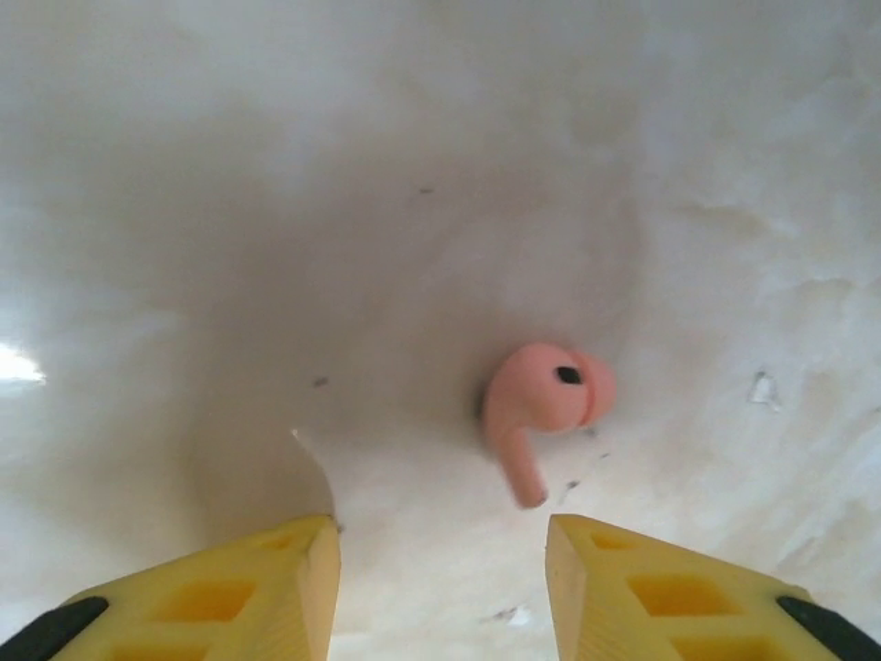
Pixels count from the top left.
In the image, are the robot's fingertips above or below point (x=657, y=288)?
below
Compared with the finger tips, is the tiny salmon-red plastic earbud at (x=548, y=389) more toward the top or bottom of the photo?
top
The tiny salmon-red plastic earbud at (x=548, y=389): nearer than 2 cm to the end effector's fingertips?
no
